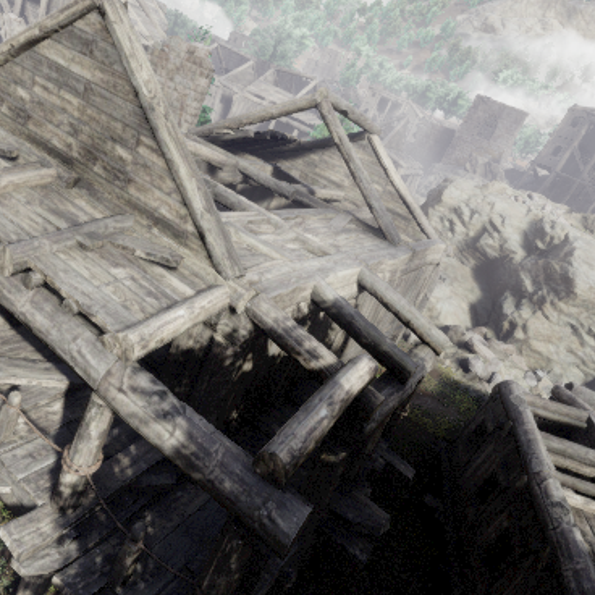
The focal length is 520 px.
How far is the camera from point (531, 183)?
54817 mm

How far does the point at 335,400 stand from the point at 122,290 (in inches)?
130

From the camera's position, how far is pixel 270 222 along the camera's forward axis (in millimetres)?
12546

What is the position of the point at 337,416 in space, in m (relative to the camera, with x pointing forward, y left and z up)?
(6.52, -0.45, -1.46)

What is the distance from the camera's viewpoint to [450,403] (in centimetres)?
2021

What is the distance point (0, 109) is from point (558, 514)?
13207 millimetres

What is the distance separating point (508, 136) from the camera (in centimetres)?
6398

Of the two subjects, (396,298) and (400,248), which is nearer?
(396,298)

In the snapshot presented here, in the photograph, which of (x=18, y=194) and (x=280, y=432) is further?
(x=18, y=194)

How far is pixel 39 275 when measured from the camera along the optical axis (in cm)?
678

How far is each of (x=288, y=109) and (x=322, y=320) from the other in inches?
345

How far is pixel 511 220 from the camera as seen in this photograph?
28.5m

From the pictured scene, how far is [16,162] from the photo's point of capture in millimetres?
8977

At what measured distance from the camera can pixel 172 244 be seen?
8.29 m

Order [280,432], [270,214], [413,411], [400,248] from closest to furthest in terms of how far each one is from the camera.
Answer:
1. [280,432]
2. [270,214]
3. [400,248]
4. [413,411]

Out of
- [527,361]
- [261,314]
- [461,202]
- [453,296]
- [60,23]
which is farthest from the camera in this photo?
[461,202]

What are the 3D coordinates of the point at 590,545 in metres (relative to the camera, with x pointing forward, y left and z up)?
(9.94, -5.03, -4.33)

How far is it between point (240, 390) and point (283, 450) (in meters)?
3.72

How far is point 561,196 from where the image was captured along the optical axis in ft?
175

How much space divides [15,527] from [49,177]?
18.9ft

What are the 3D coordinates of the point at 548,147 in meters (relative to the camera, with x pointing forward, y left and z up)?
(52.67, -23.29, 14.21)

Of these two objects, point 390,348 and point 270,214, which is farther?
point 270,214

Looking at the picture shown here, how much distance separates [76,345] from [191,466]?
221cm
